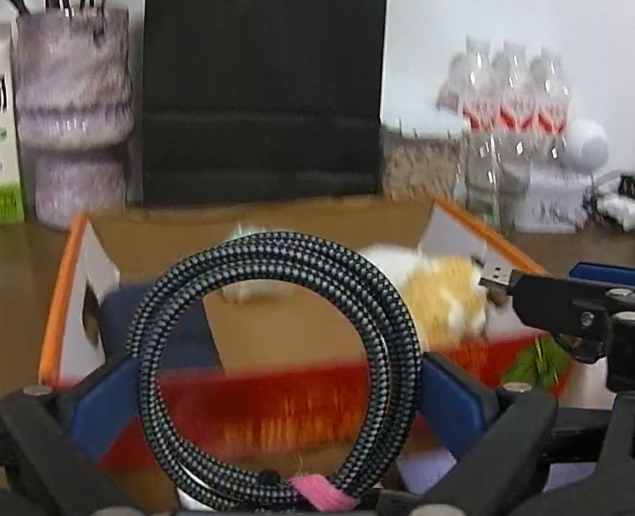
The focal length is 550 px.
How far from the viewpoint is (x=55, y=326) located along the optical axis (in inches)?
10.70

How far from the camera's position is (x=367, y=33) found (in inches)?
21.03

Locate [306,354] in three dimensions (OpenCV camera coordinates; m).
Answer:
(-0.007, 0.070, 0.396)

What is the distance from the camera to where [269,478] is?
142mm

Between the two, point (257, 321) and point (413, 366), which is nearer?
point (413, 366)

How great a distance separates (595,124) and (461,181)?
261mm

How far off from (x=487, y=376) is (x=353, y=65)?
1.199ft

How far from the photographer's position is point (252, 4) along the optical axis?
0.51m

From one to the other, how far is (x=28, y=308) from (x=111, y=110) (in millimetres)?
232

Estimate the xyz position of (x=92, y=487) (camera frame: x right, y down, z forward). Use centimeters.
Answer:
(-3.0, 3.2, 6.6)

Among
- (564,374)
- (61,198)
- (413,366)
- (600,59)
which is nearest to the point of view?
(413,366)

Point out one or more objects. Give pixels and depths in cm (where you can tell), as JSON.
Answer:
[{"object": "red cardboard box", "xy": [285, 415], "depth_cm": 27.9}, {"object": "pink tie", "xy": [322, 492]}, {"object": "black paper bag", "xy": [267, 67], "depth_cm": 54.1}, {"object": "braided cable coil", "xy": [278, 374]}]

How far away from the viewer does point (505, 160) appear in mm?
657

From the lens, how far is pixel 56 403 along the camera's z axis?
10.7cm

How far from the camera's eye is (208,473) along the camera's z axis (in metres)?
0.14

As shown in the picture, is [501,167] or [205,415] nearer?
[205,415]

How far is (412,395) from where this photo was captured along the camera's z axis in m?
0.14

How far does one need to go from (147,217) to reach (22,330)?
0.14 m
